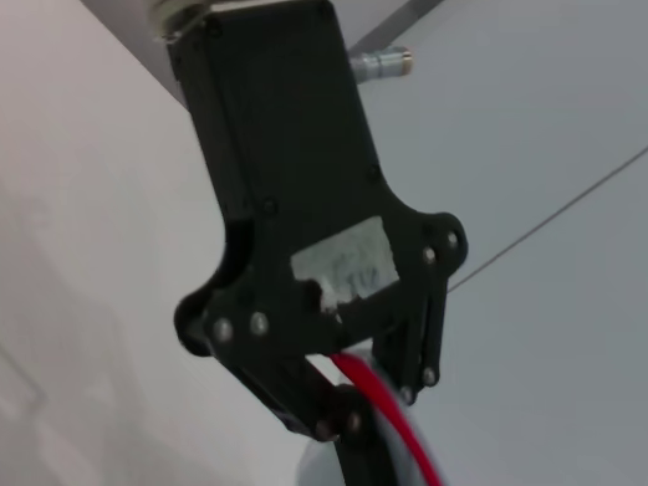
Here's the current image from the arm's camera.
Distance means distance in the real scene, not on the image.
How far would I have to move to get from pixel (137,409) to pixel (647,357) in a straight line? 0.371 metres.
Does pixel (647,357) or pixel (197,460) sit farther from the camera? Pixel (647,357).
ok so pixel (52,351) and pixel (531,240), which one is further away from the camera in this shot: Pixel (531,240).
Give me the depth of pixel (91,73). 0.570 metres.
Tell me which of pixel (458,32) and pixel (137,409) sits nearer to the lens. Pixel (137,409).
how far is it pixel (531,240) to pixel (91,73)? 0.384 metres.
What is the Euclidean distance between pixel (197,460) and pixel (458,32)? 0.606 metres.
